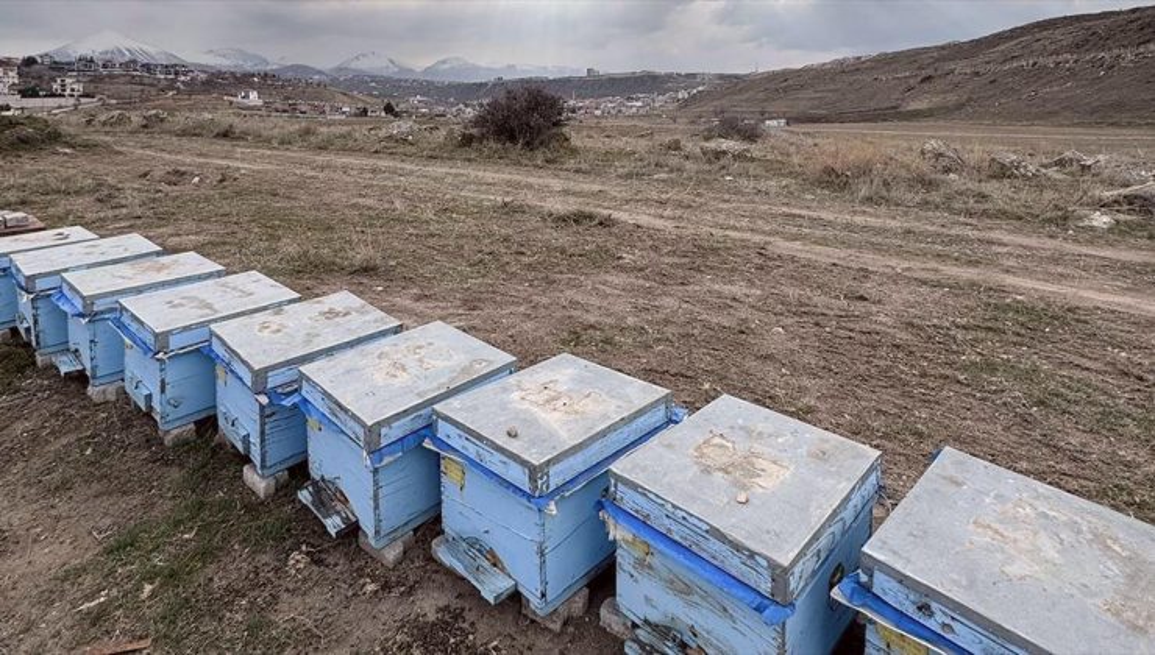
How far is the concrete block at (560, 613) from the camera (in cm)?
253.9
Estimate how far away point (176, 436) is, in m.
3.72
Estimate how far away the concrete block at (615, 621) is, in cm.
242.7
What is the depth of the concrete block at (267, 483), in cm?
331.0
